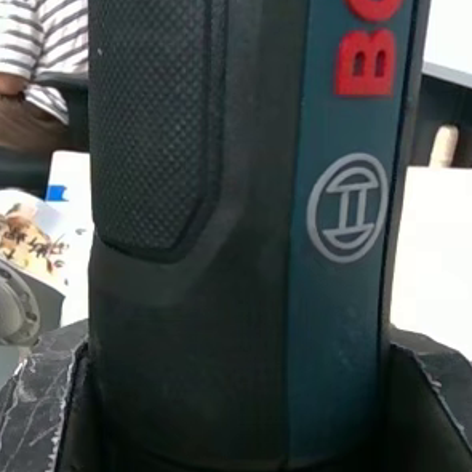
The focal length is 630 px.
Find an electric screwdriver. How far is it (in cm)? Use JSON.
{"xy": [258, 45], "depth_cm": 5.8}
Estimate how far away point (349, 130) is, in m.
0.06
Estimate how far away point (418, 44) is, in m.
0.07
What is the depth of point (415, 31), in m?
0.07
